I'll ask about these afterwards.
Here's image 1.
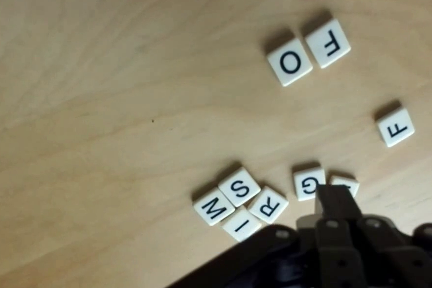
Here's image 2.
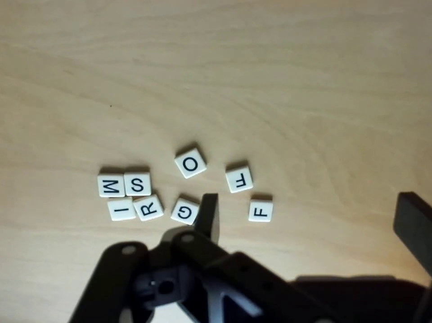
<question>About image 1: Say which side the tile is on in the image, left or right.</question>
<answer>right</answer>
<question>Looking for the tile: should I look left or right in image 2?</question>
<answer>left</answer>
